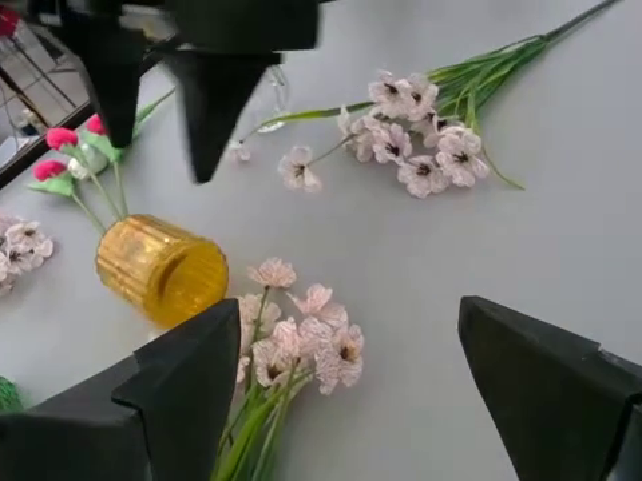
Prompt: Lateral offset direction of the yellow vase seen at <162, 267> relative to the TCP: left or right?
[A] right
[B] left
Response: [B] left

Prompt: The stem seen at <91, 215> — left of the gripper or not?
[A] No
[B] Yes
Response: [B] Yes

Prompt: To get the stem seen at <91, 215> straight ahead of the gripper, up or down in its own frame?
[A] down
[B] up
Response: [A] down

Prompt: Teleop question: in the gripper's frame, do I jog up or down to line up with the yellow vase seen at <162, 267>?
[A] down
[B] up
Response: [A] down

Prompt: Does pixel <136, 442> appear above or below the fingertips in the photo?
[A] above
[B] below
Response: [B] below

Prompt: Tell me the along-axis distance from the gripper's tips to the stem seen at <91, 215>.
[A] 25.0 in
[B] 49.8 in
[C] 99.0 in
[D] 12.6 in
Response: [D] 12.6 in

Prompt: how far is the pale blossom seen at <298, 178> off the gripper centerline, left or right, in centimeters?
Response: 1.7 cm left

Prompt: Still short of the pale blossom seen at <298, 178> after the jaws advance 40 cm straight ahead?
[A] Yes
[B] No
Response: [B] No

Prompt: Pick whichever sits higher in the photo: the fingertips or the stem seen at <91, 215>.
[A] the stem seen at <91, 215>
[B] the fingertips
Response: [A] the stem seen at <91, 215>

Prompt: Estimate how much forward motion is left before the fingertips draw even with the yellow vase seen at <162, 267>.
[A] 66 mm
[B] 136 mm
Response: [B] 136 mm

